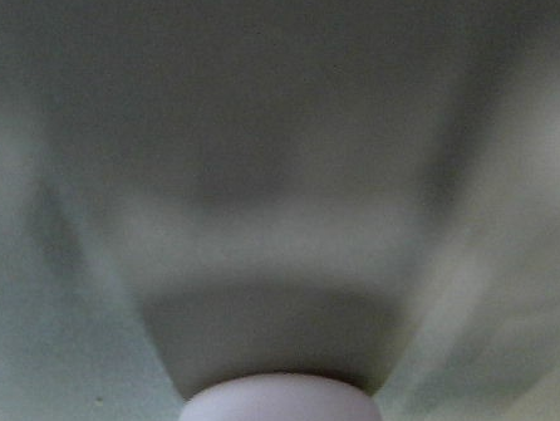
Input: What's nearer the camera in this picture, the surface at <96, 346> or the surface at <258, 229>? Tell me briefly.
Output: The surface at <258, 229> sits closer.
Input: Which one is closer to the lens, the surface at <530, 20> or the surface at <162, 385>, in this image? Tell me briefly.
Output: The surface at <530, 20>.
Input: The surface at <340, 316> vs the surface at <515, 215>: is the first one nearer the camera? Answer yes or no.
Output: no
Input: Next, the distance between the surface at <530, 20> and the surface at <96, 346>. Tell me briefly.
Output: Around 4.7 inches.
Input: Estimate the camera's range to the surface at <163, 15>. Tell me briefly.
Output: It's roughly 2.7 inches from the lens.
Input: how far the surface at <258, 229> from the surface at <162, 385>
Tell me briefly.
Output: About 3.2 inches, straight-line.
